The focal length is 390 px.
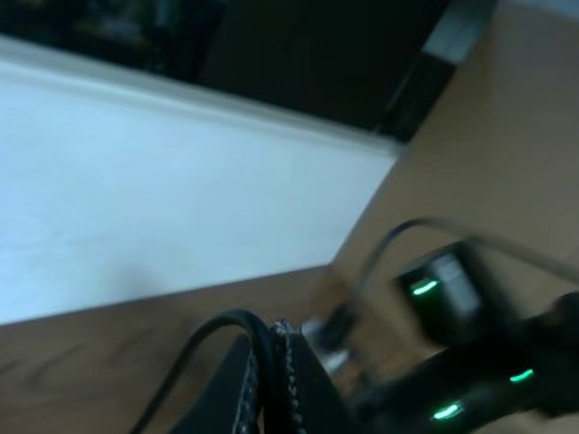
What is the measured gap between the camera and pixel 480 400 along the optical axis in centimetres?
27.2

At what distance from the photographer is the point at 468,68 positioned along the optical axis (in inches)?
35.41

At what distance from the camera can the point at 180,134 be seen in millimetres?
536

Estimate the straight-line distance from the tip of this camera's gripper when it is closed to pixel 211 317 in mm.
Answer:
676

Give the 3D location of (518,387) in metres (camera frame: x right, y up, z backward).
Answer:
(0.154, -0.115, -0.269)

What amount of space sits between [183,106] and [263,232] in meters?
0.364

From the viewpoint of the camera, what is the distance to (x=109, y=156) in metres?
0.482

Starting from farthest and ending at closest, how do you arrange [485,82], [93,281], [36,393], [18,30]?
[485,82]
[93,281]
[36,393]
[18,30]

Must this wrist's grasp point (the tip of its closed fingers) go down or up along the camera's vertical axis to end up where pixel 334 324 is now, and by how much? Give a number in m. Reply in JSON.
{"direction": "down", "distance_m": 0.050}

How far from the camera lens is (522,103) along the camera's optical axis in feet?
2.736

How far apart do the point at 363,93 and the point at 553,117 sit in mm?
381

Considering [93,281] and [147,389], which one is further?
[93,281]

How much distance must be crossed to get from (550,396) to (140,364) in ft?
1.707

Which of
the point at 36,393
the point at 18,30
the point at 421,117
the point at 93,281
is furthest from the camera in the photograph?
the point at 421,117

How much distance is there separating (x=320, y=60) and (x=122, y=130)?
0.437 metres

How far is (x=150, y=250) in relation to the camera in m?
0.632

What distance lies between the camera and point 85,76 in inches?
16.64

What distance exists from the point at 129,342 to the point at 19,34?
0.444m

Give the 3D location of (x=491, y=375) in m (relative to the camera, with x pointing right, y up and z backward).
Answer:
(0.139, -0.110, -0.275)

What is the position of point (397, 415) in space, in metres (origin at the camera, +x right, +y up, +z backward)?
(0.075, -0.138, -0.275)

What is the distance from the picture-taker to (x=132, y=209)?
21.84 inches

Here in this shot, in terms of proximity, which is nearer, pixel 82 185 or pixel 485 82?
pixel 82 185

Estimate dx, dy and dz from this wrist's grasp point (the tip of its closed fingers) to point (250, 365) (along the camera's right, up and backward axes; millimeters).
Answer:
(-2, 5, 19)

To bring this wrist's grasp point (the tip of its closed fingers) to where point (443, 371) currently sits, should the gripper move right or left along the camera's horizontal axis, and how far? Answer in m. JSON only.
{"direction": "right", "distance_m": 0.117}

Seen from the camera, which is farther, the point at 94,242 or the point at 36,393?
the point at 94,242

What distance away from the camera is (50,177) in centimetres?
44.7

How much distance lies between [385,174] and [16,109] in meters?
0.833
